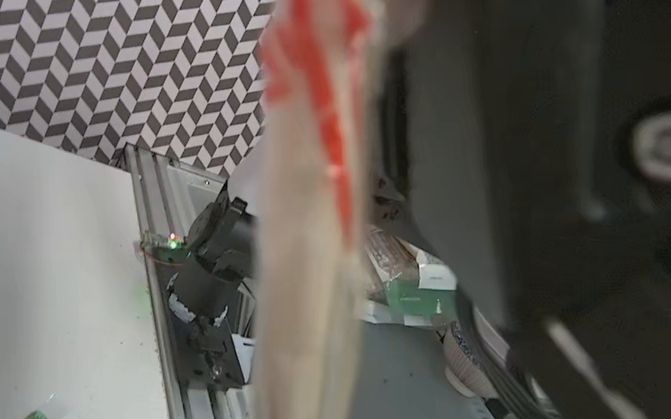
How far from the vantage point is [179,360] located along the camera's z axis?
0.46m

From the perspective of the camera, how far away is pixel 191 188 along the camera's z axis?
2.331 ft

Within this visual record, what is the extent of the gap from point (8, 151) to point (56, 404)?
315 millimetres

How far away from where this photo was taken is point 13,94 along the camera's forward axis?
0.59 m

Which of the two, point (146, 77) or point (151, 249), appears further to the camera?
point (146, 77)

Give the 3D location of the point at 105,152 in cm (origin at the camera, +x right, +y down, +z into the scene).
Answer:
(-34.7, -7.8, 70.1)

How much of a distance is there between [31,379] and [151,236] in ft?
0.75

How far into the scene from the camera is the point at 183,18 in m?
0.64

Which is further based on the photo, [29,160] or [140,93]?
[140,93]

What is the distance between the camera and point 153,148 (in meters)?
0.73

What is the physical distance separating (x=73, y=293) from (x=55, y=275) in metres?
0.03

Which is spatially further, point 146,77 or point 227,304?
point 146,77

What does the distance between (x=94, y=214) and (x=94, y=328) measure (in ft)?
0.53

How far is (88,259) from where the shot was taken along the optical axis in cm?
49.6

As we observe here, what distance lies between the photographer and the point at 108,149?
0.70 metres

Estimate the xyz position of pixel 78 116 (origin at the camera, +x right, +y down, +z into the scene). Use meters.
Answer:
(-0.363, -0.122, 0.648)

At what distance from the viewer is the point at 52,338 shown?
1.311 feet

